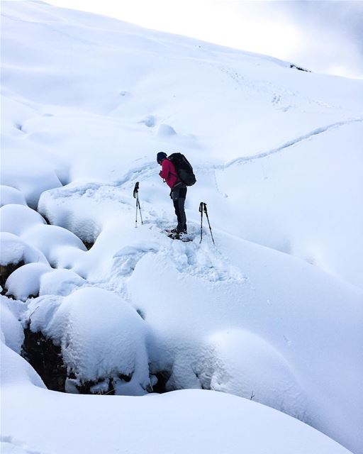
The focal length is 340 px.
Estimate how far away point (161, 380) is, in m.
5.254
